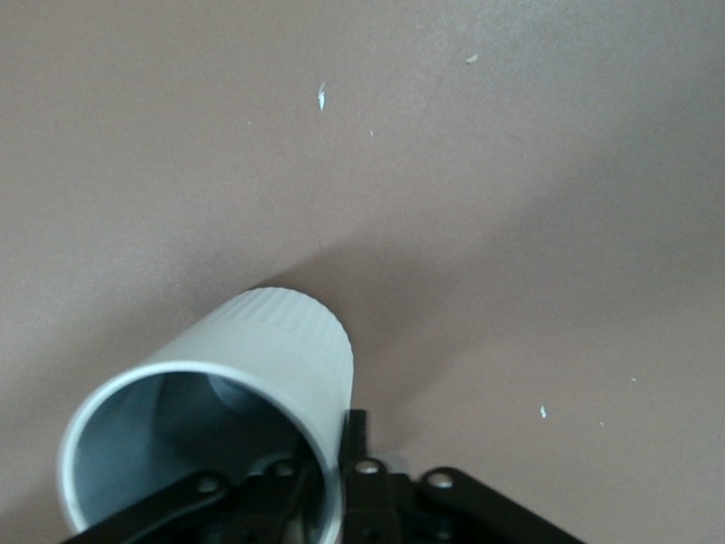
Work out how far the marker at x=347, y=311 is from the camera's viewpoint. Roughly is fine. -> I can't spot any marker.
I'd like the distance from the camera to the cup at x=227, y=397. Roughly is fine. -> 208 mm
